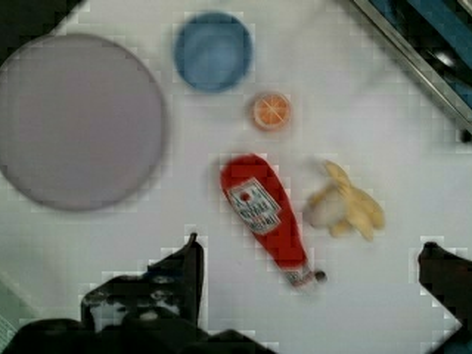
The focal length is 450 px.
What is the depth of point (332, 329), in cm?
63.7
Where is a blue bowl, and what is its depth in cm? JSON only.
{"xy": [213, 44], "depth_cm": 61.2}
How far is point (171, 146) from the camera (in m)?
0.632
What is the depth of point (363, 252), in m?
0.638
